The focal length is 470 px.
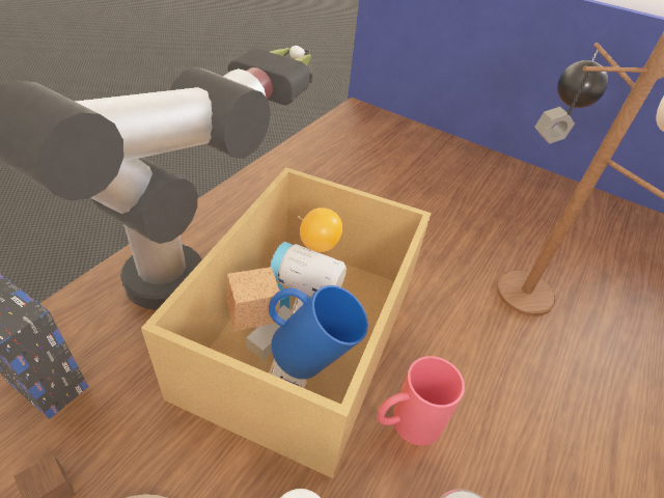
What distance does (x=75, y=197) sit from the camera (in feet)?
1.731

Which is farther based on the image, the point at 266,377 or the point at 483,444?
the point at 483,444

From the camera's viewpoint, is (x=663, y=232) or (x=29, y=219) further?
(x=29, y=219)

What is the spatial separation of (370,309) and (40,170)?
529mm

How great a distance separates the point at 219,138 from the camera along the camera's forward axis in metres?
0.653

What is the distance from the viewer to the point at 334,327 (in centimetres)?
66.4

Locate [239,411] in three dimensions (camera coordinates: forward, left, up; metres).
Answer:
(0.590, 0.117, -0.204)

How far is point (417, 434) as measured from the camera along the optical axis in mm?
630

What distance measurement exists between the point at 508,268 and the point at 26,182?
2185 mm

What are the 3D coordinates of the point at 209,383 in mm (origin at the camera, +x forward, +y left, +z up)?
(572, 150, -164)

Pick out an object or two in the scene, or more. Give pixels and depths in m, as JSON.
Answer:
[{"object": "ball", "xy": [574, 81], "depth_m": 0.672}, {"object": "nut", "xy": [550, 120], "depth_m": 0.605}, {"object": "mug", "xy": [419, 413], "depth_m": 0.597}]

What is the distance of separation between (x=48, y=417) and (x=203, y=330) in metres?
0.228

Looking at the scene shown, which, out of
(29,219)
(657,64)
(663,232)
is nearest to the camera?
(657,64)

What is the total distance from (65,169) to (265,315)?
30.3 cm

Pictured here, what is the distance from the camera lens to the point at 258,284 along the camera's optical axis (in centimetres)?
63.6

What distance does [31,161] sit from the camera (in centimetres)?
47.9

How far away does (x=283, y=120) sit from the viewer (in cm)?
278.1

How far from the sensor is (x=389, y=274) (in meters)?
0.862
